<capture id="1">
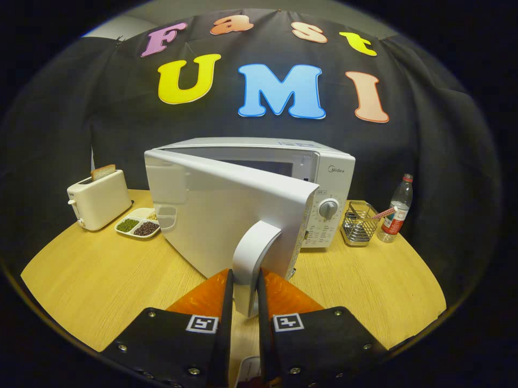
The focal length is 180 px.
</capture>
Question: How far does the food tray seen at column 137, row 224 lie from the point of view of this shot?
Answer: Maybe 43.2 centimeters.

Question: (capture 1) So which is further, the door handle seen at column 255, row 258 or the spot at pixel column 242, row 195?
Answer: That's the spot at pixel column 242, row 195.

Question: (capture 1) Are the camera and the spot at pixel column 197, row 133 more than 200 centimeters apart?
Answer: No

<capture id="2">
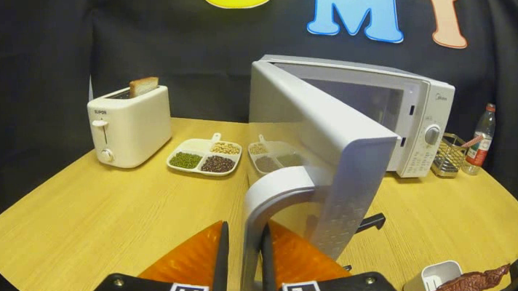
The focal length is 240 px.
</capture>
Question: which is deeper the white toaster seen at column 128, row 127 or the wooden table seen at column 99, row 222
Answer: The white toaster lies farther out.

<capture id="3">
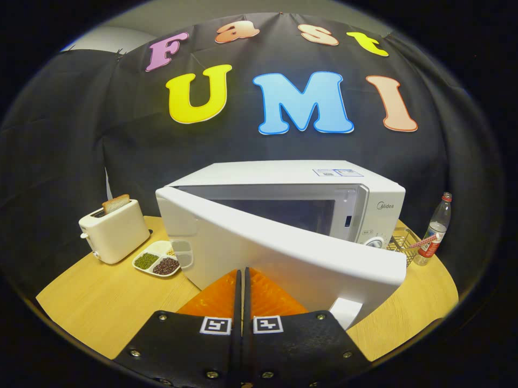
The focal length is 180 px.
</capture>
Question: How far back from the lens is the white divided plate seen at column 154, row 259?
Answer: About 39.2 centimeters from the camera.

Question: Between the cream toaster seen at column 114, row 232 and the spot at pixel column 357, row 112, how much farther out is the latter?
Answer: Roughly 14.4 centimeters.

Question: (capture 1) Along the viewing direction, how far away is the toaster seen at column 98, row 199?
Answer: It's 36.0 centimeters away.

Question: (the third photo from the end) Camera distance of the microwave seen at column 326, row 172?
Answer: About 28.7 centimeters from the camera.

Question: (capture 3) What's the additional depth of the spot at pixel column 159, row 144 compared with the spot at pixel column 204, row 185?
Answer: About 39.5 centimeters further away.

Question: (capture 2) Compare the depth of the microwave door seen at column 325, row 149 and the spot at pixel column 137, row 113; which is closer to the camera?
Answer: The microwave door seen at column 325, row 149 sits closer.

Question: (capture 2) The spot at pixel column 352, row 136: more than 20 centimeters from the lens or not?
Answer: No

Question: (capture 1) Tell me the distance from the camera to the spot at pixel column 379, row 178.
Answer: The spot at pixel column 379, row 178 sits about 62.0 centimeters away.

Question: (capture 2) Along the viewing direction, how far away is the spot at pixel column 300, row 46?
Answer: About 72.0 centimeters from the camera.

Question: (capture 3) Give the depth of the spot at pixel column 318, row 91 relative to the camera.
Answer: I'd say 51.2 centimeters.

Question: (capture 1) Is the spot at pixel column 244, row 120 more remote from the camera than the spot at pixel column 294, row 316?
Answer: Yes

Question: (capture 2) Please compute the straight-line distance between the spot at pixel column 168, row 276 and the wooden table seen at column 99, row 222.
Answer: It's about 32.6 centimeters.

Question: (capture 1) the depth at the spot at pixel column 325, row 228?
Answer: That's 34.3 centimeters.

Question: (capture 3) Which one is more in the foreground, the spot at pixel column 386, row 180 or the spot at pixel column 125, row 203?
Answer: The spot at pixel column 386, row 180 is the nearer one.

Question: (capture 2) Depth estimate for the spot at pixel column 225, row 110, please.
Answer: Somewhere near 82.2 centimeters.

